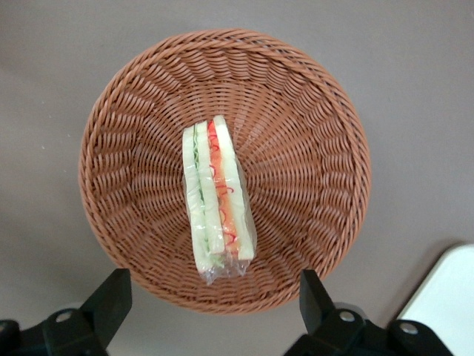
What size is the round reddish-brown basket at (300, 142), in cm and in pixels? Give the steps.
Physical size ~ 28.8 cm
Opposite edges: (79, 171), (369, 171)
Apparent size = 369 - 79 = 290 px
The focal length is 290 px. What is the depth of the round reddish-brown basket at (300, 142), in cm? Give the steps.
Distance = focal length * physical size / apparent size = 290 * 28.8 / 290 = 28.8 cm
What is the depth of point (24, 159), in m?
0.345
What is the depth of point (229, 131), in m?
0.287
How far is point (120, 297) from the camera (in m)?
0.135
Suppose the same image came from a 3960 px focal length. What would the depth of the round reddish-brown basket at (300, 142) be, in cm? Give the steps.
Distance = focal length * physical size / apparent size = 3960 * 28.8 / 290 = 393.3 cm
